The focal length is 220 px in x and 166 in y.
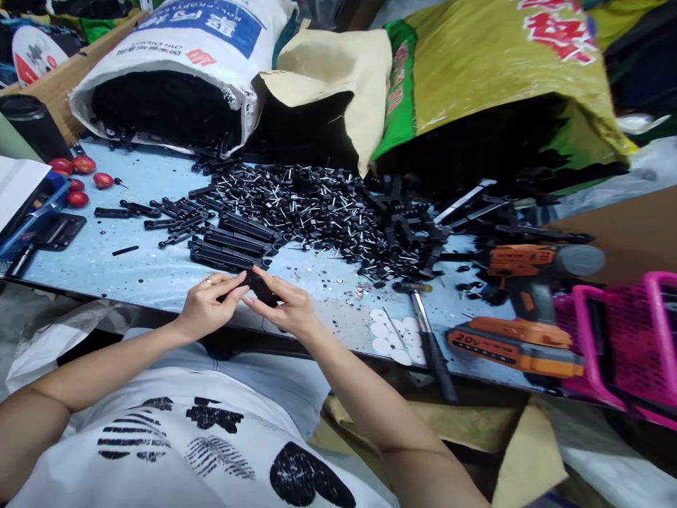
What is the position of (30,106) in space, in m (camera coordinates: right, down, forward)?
(-0.502, -0.364, 0.197)

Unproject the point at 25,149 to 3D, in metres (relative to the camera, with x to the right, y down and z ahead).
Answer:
(-0.559, -0.282, 0.211)

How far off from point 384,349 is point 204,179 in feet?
2.01

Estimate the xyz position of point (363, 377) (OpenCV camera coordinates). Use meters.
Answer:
(0.027, 0.206, 0.334)

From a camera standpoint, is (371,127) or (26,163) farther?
(371,127)

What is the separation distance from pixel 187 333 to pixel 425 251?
0.57 meters

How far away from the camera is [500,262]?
0.56m

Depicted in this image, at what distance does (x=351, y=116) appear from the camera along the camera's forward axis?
528mm

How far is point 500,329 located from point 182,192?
0.67 m

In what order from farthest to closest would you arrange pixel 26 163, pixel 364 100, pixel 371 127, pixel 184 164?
pixel 371 127, pixel 364 100, pixel 184 164, pixel 26 163

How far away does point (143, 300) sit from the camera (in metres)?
0.29

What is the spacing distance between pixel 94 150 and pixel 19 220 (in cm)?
35.5

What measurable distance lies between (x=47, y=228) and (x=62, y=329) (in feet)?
1.20

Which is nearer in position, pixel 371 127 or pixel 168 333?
pixel 168 333

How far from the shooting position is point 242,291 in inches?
10.84

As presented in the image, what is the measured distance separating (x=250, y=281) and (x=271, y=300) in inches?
2.01

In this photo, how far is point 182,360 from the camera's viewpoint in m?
0.32

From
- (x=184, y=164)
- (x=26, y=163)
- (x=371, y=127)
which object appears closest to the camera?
(x=26, y=163)

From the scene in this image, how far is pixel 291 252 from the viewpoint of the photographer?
50.3cm

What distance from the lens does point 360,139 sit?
23.15 inches

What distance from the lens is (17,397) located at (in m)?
0.11

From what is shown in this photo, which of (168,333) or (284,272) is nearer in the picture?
(168,333)

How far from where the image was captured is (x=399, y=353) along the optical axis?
0.51 m
